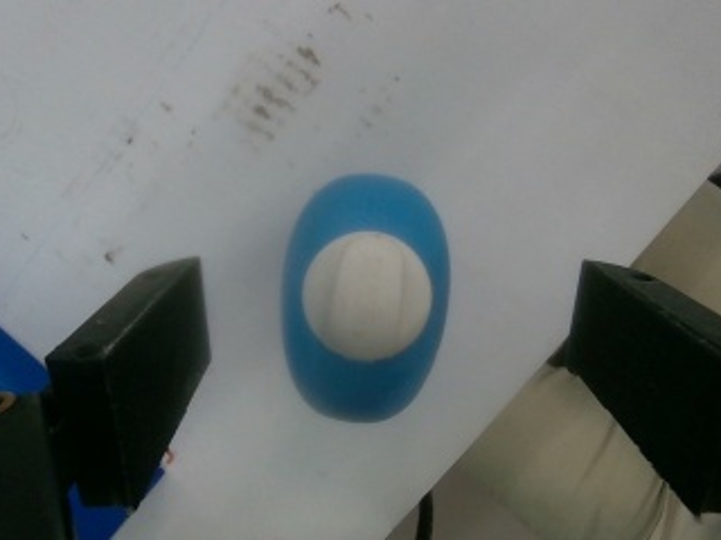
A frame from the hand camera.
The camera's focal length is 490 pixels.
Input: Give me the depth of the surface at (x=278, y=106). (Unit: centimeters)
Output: roughly 30.3 cm
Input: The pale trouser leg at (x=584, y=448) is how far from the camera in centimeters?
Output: roughly 42.7 cm
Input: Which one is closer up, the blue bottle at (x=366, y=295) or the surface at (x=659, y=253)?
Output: the blue bottle at (x=366, y=295)
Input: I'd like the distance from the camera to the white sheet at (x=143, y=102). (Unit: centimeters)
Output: roughly 30.2 cm
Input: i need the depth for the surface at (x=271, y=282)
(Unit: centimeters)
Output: roughly 31.0 cm
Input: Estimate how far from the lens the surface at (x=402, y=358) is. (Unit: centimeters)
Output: roughly 13.0 cm
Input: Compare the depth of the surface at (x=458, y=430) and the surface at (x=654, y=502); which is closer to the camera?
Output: the surface at (x=458, y=430)
